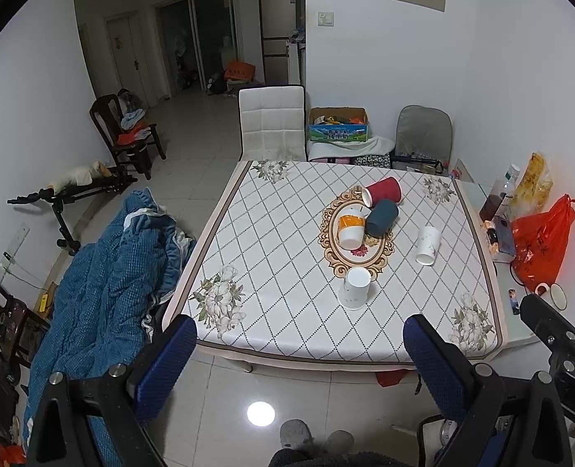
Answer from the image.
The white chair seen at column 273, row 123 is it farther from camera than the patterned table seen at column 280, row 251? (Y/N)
Y
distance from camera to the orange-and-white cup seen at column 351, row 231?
The orange-and-white cup seen at column 351, row 231 sits about 62 cm away.
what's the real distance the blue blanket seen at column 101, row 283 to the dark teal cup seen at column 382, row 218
Approximately 121 cm.
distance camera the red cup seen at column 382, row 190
I'd say 71 cm.
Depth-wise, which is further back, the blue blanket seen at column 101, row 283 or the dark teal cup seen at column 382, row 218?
The blue blanket is deeper.
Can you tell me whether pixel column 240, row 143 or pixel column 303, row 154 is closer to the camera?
It looks like pixel column 303, row 154 is nearer.
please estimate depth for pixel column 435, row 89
Roughly 116 cm.
